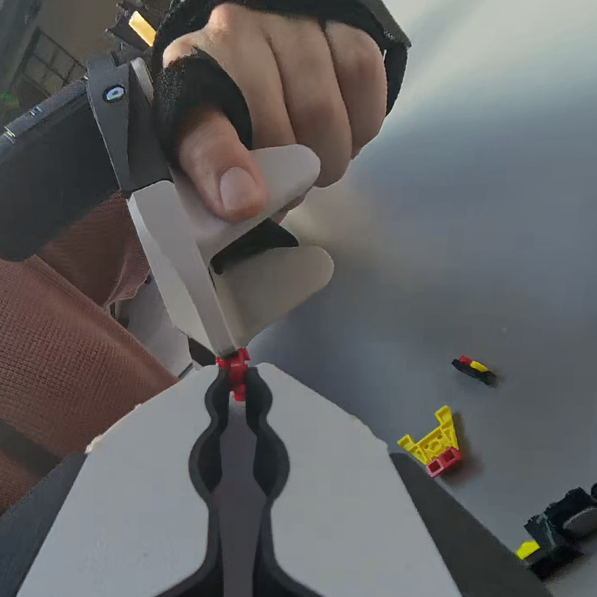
(1) What's the camera's distance to pixel (501, 492)?
Solution: 0.207 metres
(2) Pixel (438, 339) — depth?
Solution: 0.287 metres
(3) between pixel (161, 182) and pixel (475, 184) which is further from camera
Solution: pixel (475, 184)
